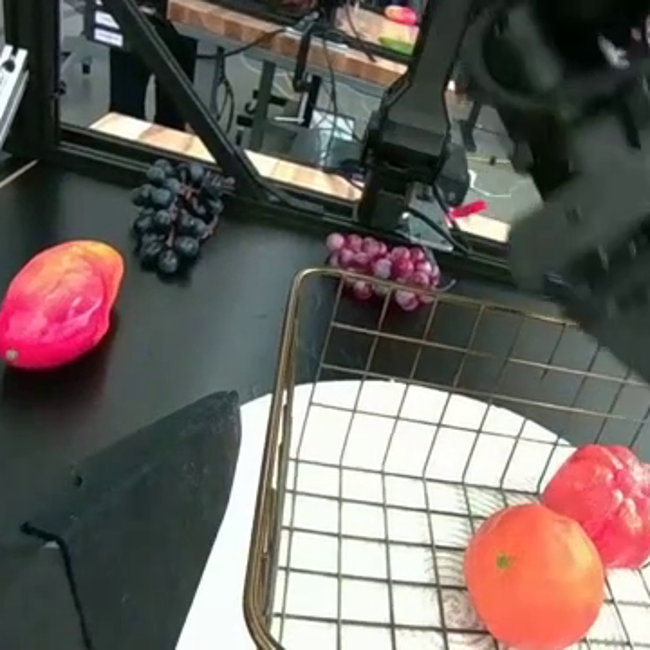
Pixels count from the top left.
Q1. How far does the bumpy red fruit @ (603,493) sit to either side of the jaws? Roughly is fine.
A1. 11 cm to the right

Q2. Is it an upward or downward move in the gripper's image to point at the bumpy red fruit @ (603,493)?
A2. down

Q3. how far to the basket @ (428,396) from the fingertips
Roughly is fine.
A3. 36 cm

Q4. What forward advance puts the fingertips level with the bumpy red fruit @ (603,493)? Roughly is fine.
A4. 19 cm

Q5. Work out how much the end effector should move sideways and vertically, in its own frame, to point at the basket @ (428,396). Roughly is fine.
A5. 1 cm to the right; 16 cm down

